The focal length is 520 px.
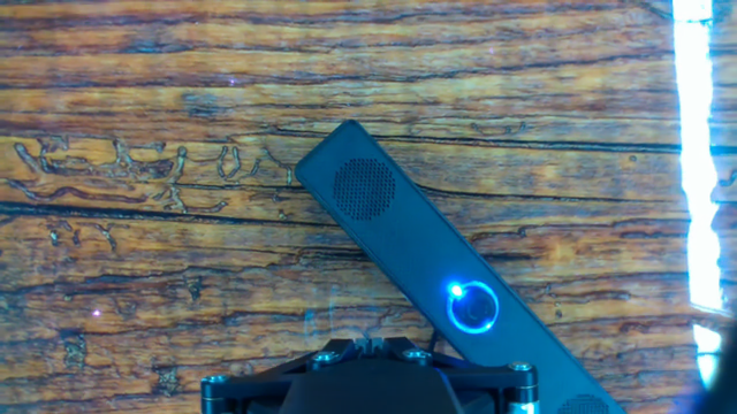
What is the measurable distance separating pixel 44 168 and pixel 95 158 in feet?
0.13

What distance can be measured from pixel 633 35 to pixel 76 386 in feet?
1.73

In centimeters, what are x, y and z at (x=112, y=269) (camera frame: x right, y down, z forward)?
(-20.7, 4.4, 41.4)

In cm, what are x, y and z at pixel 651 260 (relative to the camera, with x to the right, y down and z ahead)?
(22.6, 3.8, 42.4)

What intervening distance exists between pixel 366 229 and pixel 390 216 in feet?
0.06

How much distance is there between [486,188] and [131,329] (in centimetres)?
30.6

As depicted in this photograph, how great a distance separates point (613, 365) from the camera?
426 millimetres

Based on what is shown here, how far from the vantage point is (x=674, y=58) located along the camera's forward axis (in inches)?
16.58

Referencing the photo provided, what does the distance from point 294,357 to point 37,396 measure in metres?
0.21

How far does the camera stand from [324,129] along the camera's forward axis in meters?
0.42

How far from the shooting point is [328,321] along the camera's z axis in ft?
1.38

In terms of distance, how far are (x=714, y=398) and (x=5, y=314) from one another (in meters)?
0.58

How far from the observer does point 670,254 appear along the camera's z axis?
0.42 meters

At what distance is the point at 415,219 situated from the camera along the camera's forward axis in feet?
1.19

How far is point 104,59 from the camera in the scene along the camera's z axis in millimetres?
411

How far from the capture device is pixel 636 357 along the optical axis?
1.399 ft

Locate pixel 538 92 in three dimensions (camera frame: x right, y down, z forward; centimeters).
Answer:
(13.3, -9.8, 42.0)

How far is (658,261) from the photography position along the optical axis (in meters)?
0.42
